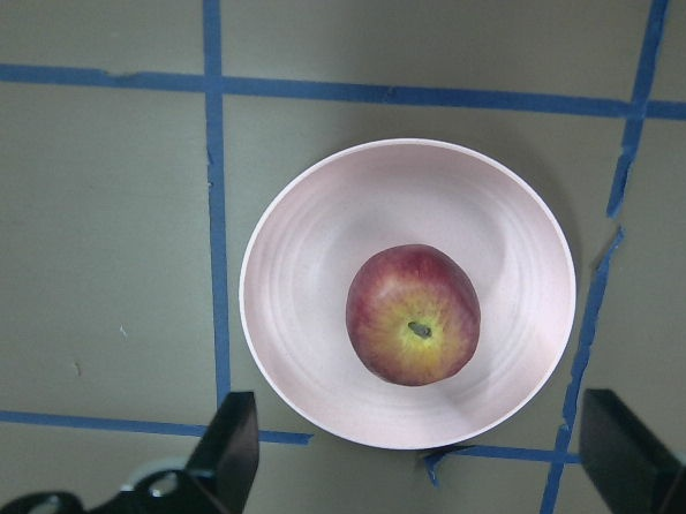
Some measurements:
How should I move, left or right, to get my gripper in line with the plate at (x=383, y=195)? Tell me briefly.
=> Left, judging by the image.
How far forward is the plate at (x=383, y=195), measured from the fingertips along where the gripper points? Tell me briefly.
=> Roughly 6.7 inches.
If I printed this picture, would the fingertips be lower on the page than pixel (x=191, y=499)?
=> No.
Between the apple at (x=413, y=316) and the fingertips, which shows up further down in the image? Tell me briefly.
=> In the image, the fingertips appear further down.
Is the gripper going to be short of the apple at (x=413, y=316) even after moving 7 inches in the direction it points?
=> no
